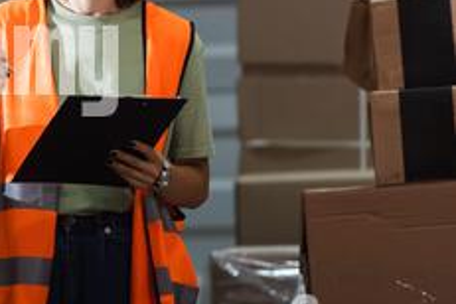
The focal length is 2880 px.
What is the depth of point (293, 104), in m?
8.85
